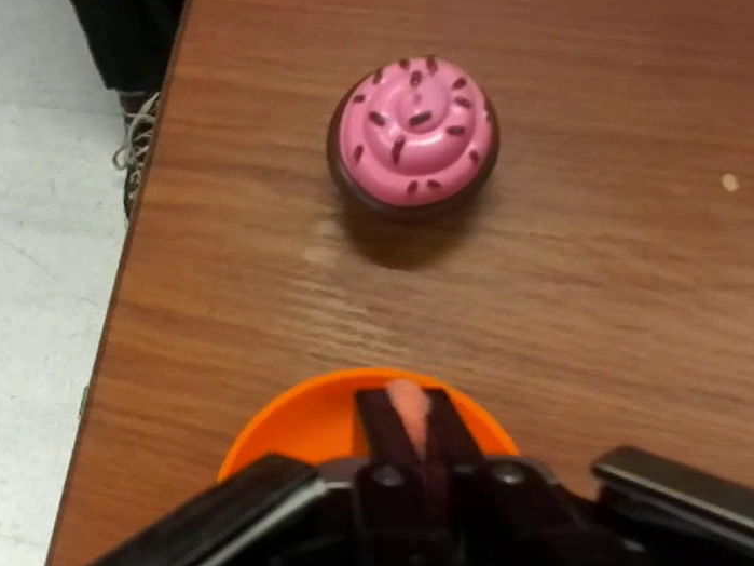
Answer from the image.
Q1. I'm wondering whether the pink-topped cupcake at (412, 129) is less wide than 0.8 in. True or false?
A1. false

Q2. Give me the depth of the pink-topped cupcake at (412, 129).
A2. It's about 215 mm away.

